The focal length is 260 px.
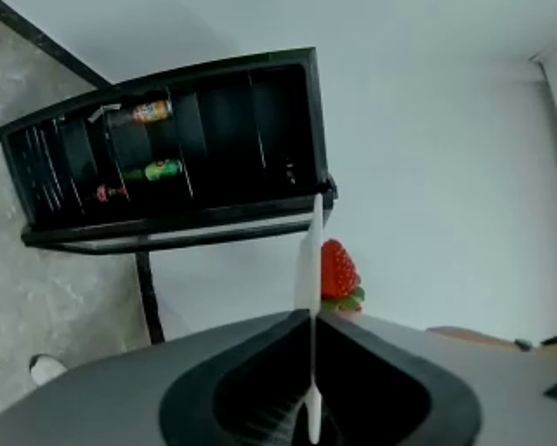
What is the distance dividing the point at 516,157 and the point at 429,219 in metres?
0.72

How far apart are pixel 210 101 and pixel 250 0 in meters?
0.40

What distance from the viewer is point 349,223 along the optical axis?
1.26m

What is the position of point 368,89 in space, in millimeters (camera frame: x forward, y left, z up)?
(1199, -464, 697)

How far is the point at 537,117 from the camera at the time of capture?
1.10 metres

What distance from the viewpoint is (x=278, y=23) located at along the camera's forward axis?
845mm

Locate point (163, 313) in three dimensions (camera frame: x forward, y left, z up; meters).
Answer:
(1.352, 0.608, -0.484)

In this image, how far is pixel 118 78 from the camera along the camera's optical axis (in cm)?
110.0

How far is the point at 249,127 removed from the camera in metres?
0.81

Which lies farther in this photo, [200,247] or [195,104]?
[200,247]

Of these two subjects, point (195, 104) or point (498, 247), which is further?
point (498, 247)

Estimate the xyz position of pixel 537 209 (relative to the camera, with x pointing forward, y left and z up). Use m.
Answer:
(1.159, -1.569, 0.030)

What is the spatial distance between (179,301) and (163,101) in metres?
0.99

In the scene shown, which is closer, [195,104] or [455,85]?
[195,104]

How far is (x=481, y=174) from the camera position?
1179mm

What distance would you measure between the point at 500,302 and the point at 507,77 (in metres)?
1.41

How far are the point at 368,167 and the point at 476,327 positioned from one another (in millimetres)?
1134

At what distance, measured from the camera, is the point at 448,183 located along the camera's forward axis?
1.20 metres

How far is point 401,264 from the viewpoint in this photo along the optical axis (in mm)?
1255

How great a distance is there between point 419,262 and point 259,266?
2.677 ft

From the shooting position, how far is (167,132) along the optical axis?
83.0cm
